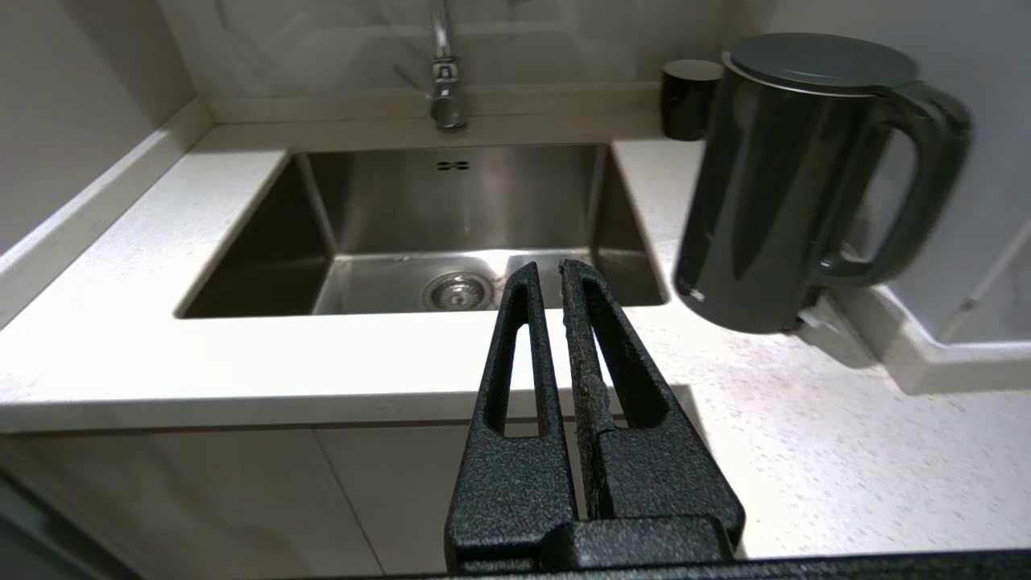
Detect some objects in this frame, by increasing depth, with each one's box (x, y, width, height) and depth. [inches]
- dark gray electric kettle: [674, 34, 297, 300]; 14.3 in
- black cup: [660, 60, 63, 81]; 28.5 in
- chrome faucet: [429, 0, 37, 131]; 30.9 in
- stainless steel sink: [182, 144, 483, 173]; 35.6 in

